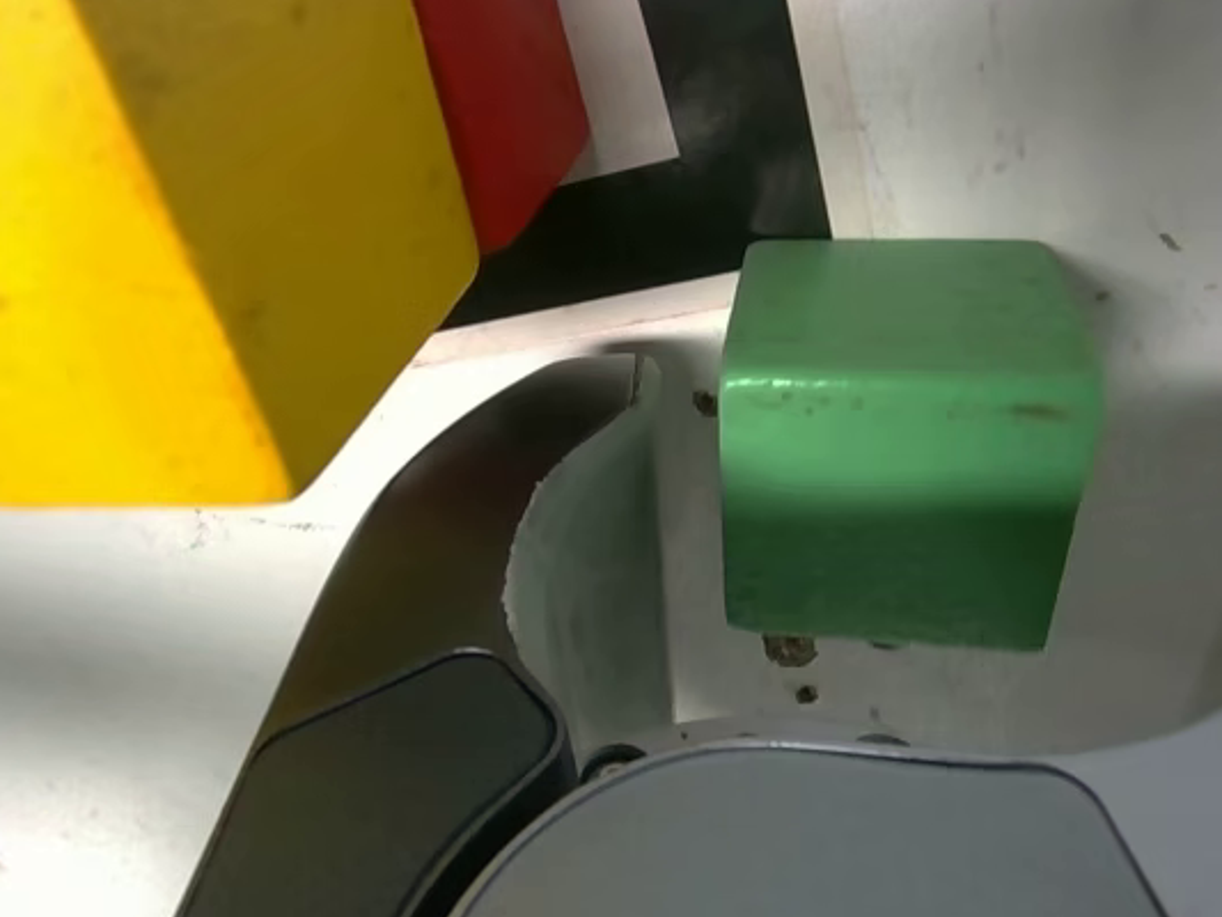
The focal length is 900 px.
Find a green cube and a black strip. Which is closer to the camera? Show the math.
Green cube: pixel (911, 383), depth ≈ 9.5 cm
Black strip: pixel (677, 218), depth ≈ 13.0 cm
Depths: 9.5 < 13.0
Answer: green cube
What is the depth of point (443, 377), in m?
0.153
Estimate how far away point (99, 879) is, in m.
0.293
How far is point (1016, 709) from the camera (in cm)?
17.3
